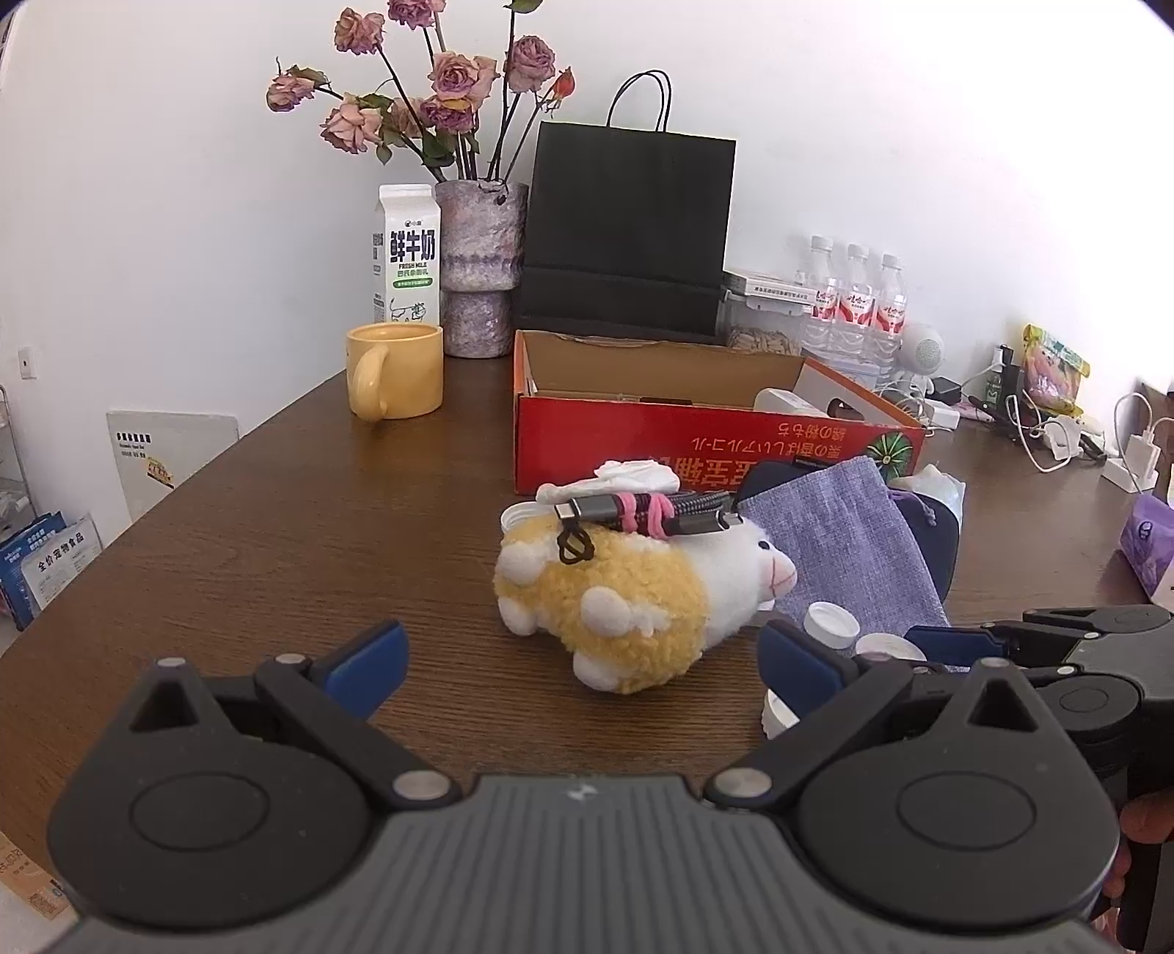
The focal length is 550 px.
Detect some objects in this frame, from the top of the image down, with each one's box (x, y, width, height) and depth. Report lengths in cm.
- black paper bag: [518, 123, 217, 216], 64.1 cm
- stone vase: [435, 181, 93, 177], 63.4 cm
- milk carton: [373, 185, 67, 140], 59.6 cm
- plastic water bottle: [806, 236, 34, 84], 72.0 cm
- plastic water bottle: [838, 244, 38, 83], 71.2 cm
- plastic water bottle: [875, 254, 32, 81], 71.0 cm
- yellow mug: [347, 323, 96, 99], 47.0 cm
- red cardboard box: [514, 331, 411, 164], 34.7 cm
- purple cloth: [738, 457, 211, 179], 27.8 cm
- white round cap: [500, 501, 55, 32], 32.5 cm
- plush hamster toy: [495, 514, 301, 180], 19.7 cm
- white round cap: [803, 602, 57, 48], 25.2 cm

